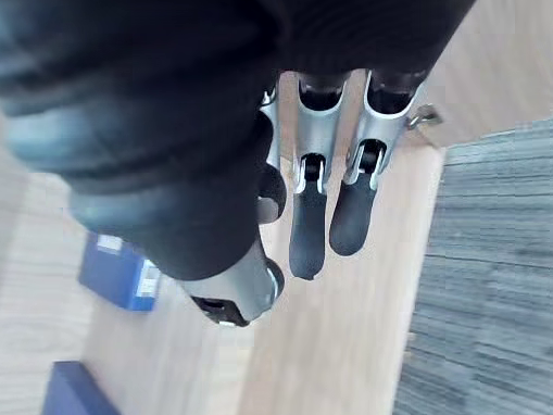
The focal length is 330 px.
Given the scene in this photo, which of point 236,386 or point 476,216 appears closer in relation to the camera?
point 476,216

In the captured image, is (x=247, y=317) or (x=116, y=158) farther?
(x=247, y=317)

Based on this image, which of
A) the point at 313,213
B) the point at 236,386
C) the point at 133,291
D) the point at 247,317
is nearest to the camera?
the point at 247,317

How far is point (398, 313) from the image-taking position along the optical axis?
0.57m

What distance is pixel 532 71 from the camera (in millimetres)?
435

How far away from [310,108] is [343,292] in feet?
1.81

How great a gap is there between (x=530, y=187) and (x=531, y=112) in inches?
5.22

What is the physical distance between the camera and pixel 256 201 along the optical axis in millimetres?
76

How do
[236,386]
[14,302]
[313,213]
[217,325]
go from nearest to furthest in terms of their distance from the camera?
[313,213] → [217,325] → [14,302] → [236,386]

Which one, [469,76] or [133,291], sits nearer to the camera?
[133,291]

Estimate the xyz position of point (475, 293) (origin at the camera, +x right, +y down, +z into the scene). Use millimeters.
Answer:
(345, 151, 569)

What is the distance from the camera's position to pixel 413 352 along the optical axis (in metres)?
0.60

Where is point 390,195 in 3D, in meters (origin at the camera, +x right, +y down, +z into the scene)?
(0.212, -0.022, 0.622)

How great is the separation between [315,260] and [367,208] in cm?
3.2

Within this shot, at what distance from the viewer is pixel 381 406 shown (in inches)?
22.26

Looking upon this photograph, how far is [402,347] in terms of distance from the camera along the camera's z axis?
23.54 inches

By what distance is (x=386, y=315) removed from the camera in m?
0.56

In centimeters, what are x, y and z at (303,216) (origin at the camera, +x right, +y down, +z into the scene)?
(1.2, 0.4, 14.7)

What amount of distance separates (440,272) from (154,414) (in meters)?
0.54

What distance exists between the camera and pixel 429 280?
24.58 inches

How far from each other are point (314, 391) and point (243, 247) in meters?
0.63

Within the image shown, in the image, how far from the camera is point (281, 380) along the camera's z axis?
65.5cm

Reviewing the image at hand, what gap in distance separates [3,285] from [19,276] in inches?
0.84
